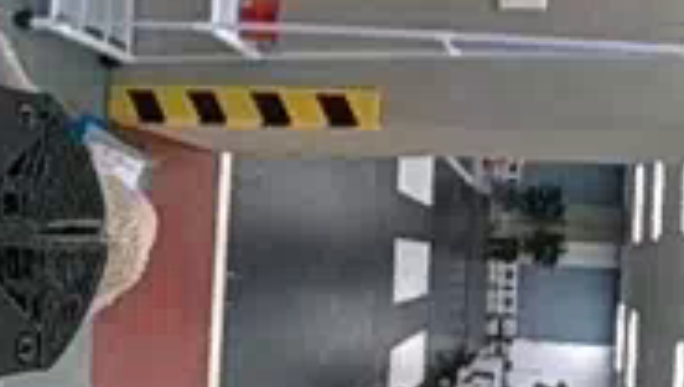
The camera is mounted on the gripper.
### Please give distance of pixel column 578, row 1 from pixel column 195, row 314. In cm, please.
175.8 cm

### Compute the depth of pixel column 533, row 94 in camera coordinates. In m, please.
2.042 m

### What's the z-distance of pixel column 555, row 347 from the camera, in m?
15.137 m

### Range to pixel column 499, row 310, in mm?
15274 mm

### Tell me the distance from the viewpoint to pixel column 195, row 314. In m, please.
2.993 m

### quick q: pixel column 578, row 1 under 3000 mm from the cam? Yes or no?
yes

